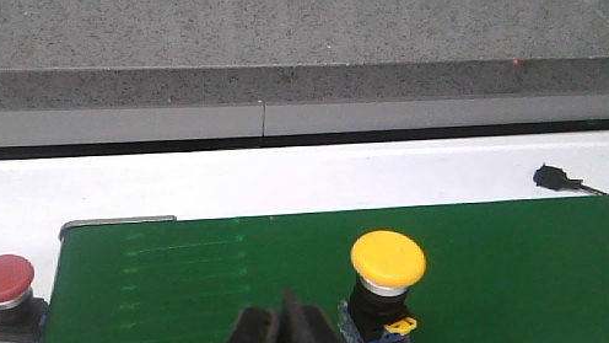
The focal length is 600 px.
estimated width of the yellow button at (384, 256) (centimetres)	4
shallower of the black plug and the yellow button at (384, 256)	yellow button
